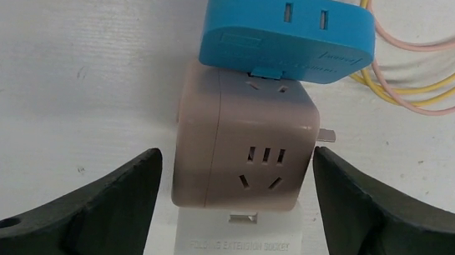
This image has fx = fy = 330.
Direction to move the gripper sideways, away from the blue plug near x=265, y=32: left.
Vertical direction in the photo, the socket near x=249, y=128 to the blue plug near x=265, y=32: up.
